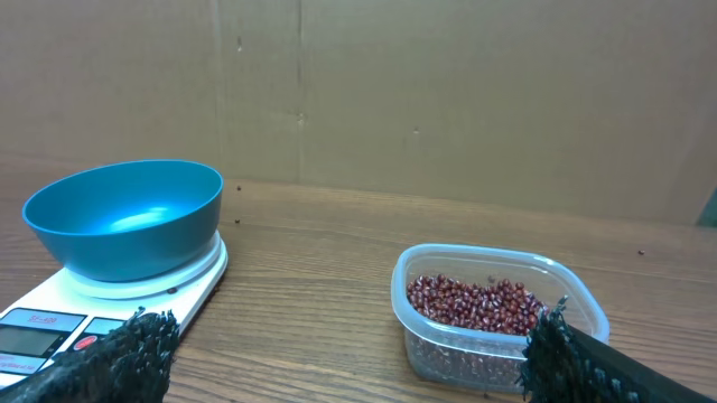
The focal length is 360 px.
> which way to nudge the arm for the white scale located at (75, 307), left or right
Left
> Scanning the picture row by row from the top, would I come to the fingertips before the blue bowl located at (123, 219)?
No
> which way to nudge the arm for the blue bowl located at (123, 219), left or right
Left
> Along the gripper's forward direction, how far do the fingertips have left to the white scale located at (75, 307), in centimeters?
17.6cm
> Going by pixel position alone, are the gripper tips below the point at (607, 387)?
No
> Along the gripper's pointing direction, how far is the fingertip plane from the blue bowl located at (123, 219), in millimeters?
289mm
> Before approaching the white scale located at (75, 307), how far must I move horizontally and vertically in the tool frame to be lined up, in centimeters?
Left 24.8cm, down 14.7cm
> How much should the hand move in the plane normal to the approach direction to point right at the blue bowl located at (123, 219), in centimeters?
Left 26.4cm, down 11.9cm
